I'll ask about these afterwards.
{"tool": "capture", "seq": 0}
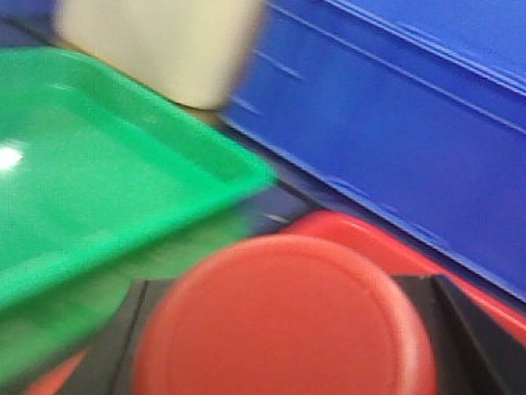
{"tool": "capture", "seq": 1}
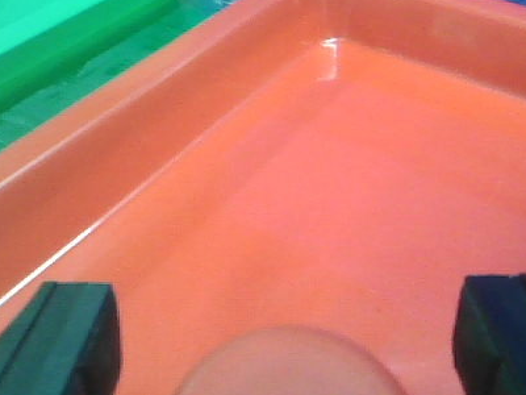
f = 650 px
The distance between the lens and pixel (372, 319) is 194 mm.
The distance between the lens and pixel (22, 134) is 268 mm.
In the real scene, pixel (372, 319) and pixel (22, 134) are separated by 162 mm, point to point.
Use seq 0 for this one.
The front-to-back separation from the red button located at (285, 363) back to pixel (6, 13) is 649 mm.
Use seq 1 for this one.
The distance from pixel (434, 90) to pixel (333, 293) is 114 mm.
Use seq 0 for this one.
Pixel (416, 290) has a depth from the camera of 113 mm.
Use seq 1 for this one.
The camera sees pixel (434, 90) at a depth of 271 mm.
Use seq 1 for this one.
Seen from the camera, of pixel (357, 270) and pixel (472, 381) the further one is pixel (357, 270).
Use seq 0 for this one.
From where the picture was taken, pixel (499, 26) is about 515 mm away.
